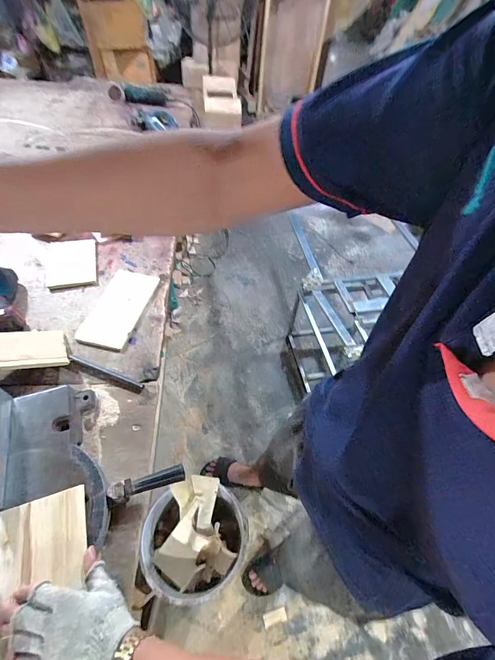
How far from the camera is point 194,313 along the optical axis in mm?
1761

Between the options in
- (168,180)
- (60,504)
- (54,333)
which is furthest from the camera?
(54,333)

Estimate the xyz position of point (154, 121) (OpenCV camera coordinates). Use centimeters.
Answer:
(-37.2, -84.0, 129.2)

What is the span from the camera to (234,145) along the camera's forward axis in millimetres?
281

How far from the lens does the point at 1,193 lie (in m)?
0.222

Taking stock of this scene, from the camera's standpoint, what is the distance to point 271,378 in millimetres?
1579

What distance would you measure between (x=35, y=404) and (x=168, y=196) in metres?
0.531

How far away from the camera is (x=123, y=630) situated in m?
0.397

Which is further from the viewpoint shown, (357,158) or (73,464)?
(73,464)

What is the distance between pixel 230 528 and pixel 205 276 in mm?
1272

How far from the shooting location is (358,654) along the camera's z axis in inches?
40.18

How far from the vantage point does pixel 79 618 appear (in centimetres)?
39.8

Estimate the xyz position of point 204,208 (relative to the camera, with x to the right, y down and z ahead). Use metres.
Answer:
(-0.040, -0.112, 0.296)

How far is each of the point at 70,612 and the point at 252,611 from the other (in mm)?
903

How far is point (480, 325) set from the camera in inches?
8.11

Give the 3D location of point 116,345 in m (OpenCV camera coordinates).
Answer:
(-0.307, 0.037, 0.755)

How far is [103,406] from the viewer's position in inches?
26.35

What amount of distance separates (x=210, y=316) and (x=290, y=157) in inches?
59.57

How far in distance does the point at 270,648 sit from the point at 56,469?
3.200ft

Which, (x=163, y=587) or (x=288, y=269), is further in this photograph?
(x=288, y=269)

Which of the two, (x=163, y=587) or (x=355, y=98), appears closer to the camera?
(x=355, y=98)

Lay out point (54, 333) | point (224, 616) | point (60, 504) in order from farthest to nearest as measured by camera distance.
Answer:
point (224, 616)
point (54, 333)
point (60, 504)

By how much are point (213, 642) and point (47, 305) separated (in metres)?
1.127
